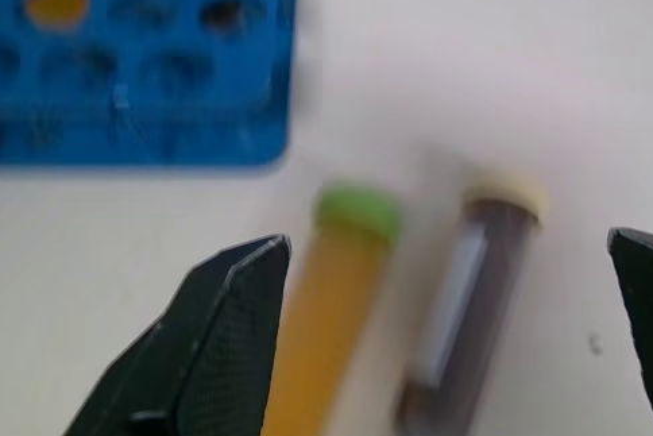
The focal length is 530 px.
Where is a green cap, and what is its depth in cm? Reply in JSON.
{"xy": [368, 208], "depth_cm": 19.8}
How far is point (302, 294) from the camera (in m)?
0.191
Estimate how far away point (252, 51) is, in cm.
20.8
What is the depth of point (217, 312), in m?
0.068
